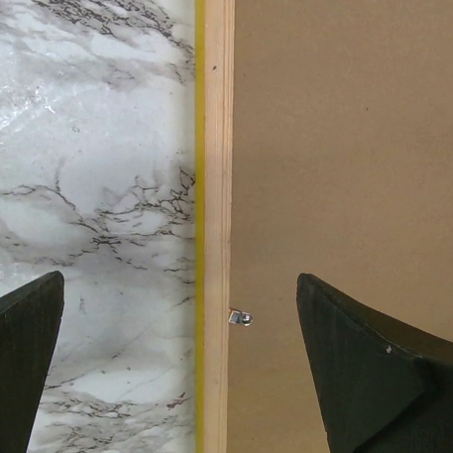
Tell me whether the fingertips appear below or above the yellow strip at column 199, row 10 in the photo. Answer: below
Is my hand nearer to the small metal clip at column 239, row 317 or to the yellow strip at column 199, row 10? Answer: small metal clip
